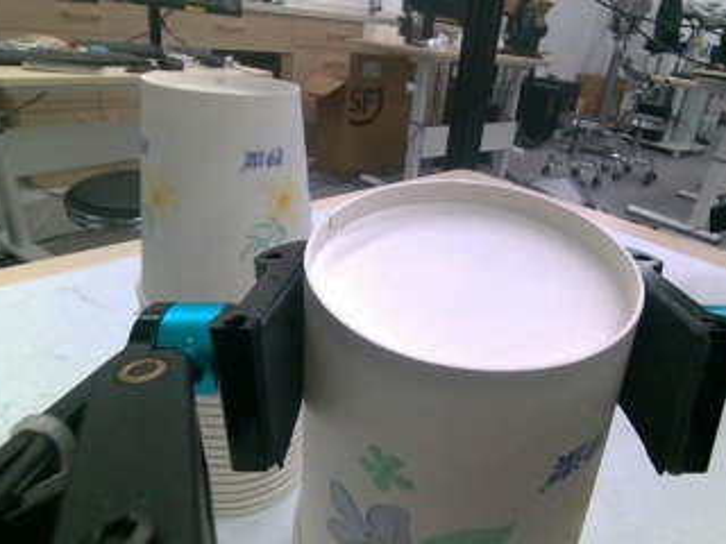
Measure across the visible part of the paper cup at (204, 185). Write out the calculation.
True size ≈ 5.5 cm
Opposite edges: (144, 185), (307, 185)
Size in pixels = 307 - 144 = 163 px
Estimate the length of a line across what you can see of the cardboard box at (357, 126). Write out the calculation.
True size ≈ 61.6 cm
Opposite edges: (357, 55), (357, 173)
Size in pixels = 173 - 55 = 118 px
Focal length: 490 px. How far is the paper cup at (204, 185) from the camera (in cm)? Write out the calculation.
Depth = focal length * true size / size in pixels = 490 * 5.5 / 163 = 16.5 cm
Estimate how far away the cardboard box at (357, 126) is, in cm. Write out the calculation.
Depth = focal length * true size / size in pixels = 490 * 61.6 / 118 = 255.8 cm
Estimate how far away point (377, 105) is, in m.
2.695
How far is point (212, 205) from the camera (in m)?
0.162
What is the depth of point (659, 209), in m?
2.922
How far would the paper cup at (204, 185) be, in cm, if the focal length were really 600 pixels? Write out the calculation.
Depth = focal length * true size / size in pixels = 600 * 5.5 / 163 = 20.2 cm
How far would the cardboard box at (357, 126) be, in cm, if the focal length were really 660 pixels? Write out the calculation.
Depth = focal length * true size / size in pixels = 660 * 61.6 / 118 = 344.5 cm
